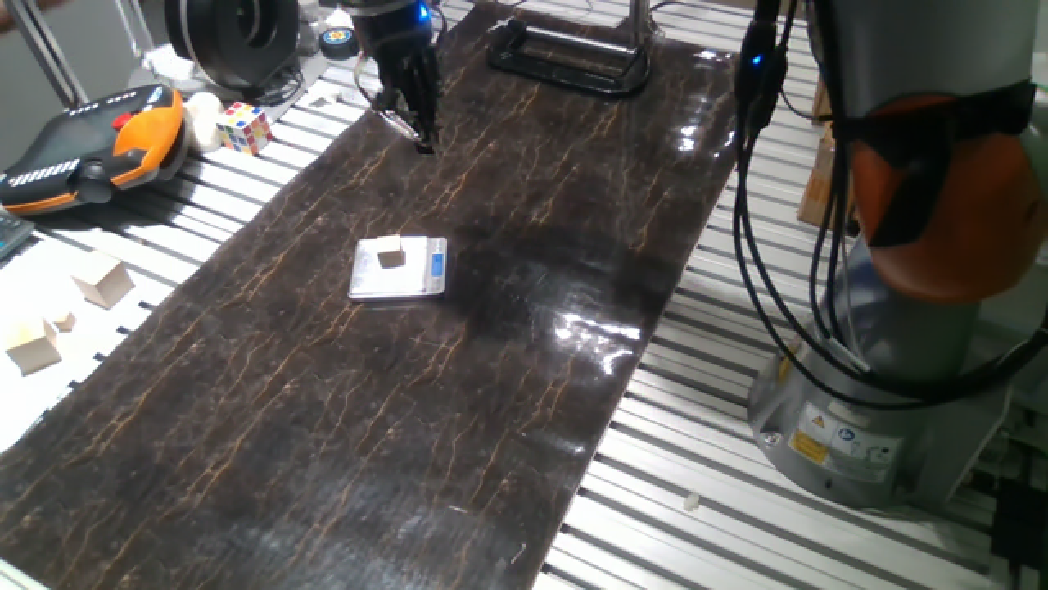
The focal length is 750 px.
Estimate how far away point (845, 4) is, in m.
0.482
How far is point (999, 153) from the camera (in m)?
0.465
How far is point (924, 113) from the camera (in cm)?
47.1
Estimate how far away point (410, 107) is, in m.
0.794
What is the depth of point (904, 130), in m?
0.481
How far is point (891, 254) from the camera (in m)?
0.512
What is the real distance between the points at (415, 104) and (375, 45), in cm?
7.9
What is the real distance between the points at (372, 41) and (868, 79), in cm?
45.2
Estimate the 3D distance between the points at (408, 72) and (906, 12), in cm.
46.7
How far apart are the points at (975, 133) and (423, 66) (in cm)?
51.7
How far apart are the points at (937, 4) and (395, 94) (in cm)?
50.1
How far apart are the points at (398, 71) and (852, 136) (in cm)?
43.9
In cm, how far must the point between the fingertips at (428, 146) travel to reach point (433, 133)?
1.7
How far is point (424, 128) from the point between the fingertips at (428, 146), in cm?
3.6
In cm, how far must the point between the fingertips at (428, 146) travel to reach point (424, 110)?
4.3
